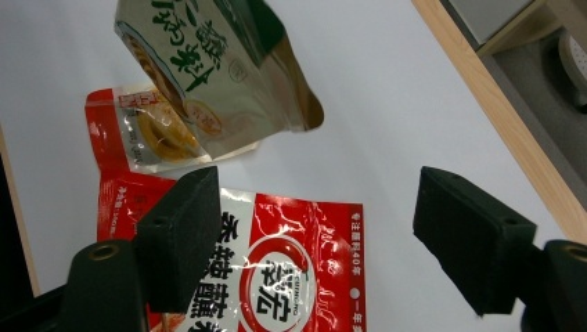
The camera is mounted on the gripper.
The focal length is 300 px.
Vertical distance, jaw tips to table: 165 millimeters
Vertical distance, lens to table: 267 millimeters
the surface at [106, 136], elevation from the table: 17 millimeters
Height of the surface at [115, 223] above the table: 20 millimeters
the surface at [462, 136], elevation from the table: 0 millimeters
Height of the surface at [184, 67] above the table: 123 millimeters
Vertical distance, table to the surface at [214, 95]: 116 millimeters
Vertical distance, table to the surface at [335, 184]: 0 millimeters
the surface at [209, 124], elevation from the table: 94 millimeters
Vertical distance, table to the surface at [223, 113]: 108 millimeters
